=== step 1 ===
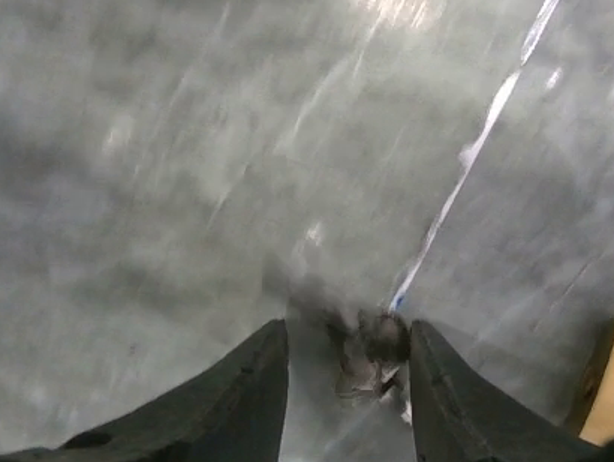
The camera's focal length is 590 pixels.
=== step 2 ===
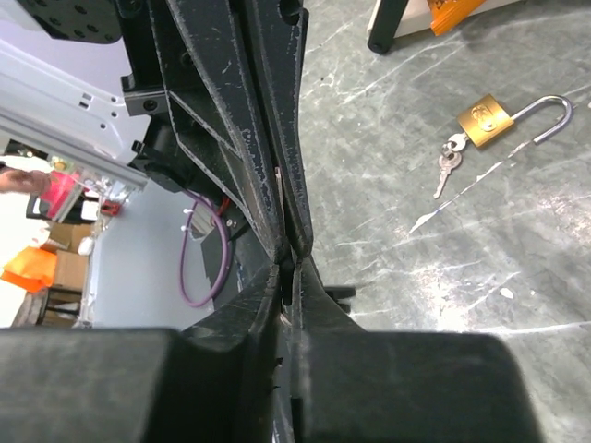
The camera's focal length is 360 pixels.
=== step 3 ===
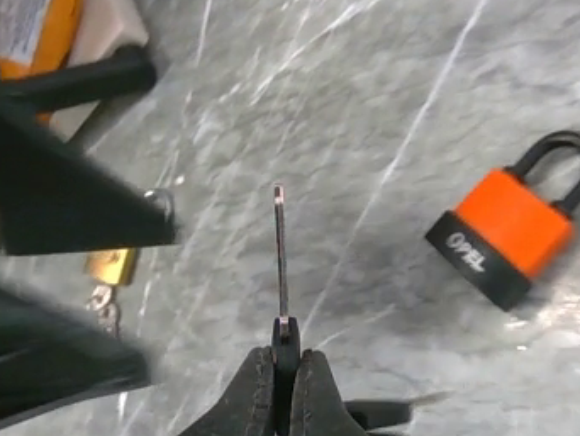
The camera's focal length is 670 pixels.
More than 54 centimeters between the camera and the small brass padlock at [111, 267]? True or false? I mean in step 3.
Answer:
false
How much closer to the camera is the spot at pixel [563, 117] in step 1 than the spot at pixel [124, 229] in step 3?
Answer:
15.3 centimeters
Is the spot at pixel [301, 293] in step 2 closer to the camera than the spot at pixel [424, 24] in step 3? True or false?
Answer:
true
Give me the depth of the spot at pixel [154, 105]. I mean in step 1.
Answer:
~15.3 centimeters
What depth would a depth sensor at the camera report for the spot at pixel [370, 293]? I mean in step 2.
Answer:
~31.8 centimeters
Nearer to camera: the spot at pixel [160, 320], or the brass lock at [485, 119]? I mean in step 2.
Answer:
the brass lock at [485, 119]
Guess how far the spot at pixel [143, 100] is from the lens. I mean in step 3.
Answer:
~47.0 centimeters
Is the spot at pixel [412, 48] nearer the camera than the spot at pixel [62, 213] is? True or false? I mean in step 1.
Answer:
true
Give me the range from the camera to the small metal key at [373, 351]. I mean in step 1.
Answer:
~15.1 centimeters
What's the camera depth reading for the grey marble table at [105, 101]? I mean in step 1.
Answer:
~15.6 centimeters
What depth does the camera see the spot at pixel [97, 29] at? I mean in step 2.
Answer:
~21.7 centimeters
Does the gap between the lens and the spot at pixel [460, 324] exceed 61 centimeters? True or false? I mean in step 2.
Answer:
false
